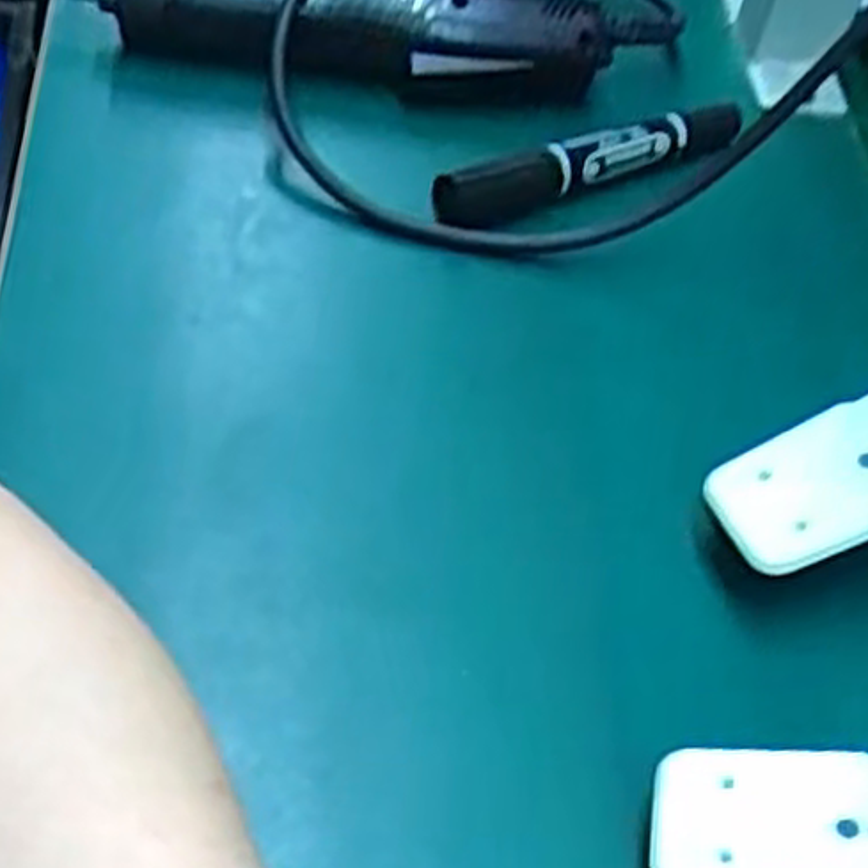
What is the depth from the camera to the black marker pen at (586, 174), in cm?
50.0
